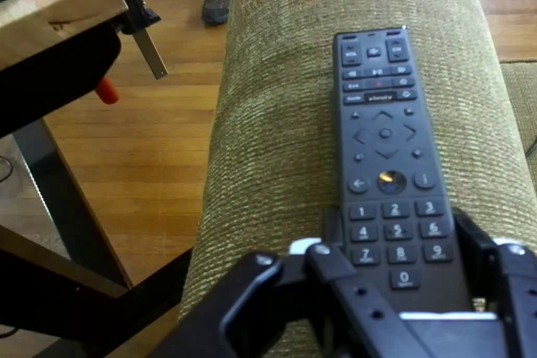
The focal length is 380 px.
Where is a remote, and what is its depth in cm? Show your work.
Pixel: (386, 117)
Edge pixels: (340, 186), (439, 164)
Apparent size = sqrt((439 - 340)^2 + (186 - 164)^2) = 101 px
Real size: about 4.5 cm
Depth = focal length * real size / apparent size = 380 * 4.5 / 101 = 16.9 cm
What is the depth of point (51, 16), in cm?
30.2
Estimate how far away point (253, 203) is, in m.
0.216
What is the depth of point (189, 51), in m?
1.320
